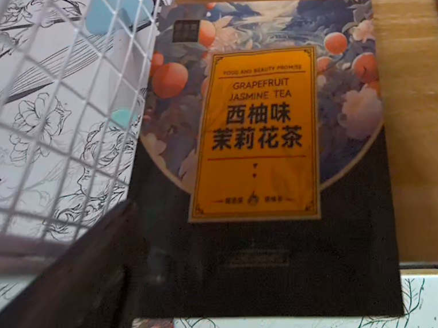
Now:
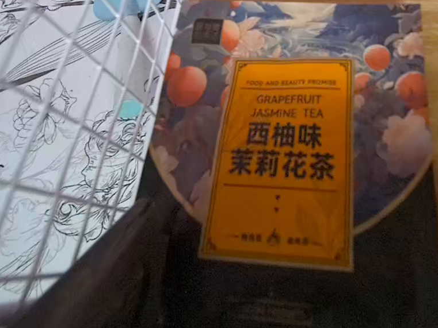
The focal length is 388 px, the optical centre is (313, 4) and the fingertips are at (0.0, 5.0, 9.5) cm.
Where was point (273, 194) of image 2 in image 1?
[251, 163]
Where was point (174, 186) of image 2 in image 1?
[164, 165]
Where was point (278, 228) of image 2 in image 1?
[257, 190]
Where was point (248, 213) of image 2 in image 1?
[230, 181]
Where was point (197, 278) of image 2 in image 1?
[188, 239]
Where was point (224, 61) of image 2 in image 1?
[203, 55]
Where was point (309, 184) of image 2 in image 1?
[282, 152]
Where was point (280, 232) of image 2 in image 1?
[258, 194]
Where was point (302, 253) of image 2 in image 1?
[277, 208]
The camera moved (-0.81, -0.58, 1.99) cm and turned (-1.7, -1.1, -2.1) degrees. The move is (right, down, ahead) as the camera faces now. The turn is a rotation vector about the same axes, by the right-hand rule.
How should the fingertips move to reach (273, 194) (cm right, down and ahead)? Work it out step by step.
In image 1: (251, 163)
Lens distortion: small
Corrected for the turn = (251, 163) rotated by (1.7, 1.1, 2.1) degrees = (254, 147)
Parallax in y = 147 - 194 = -47 px
Pixels from centre = 147 - 4 = 143 px
Depth = (focal length × move down - pixels from centre × move ahead) / parallax = (388 × (-0.58) - 143 × 1.99) / (-47) = (-225.04 - 284.57) / (-47) = -509.61 / (-47) = 10.8 cm
Right of the camera ≈ -1.1 cm
Down from the camera ≈ 5.0 cm
From the fingertips = (right, down, depth) - fingertips = (-1.1, 5.0, 10.8) - (0.0, 5.0, 9.5) = (-1.1, 0.0, 1.3) cm
Is that point where the fingertips would close? maybe
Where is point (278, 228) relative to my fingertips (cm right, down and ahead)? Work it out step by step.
In image 1: (257, 190)
Lens distortion: small
Corrected for the turn = (257, 190) rotated by (1.7, 1.1, 2.1) degrees = (259, 174)
Parallax in y = 174 - 228 = -54 px
Pixels from centre = 174 - 4 = 170 px
Depth = (focal length × move down - pixels from centre × move ahead) / parallax = (388 × (-0.58) - 170 × 1.99) / (-54) = (-225.04 - 338.3) / (-54) = -563.34 / (-54) = 10.4 cm
Right of the camera ≈ -0.9 cm
Down from the camera ≈ 5.6 cm
From the fingertips = (right, down, depth) - fingertips = (-0.9, 5.6, 10.4) - (0.0, 5.0, 9.5) = (-0.9, 0.6, 0.9) cm
Is that point where the fingertips would close? maybe
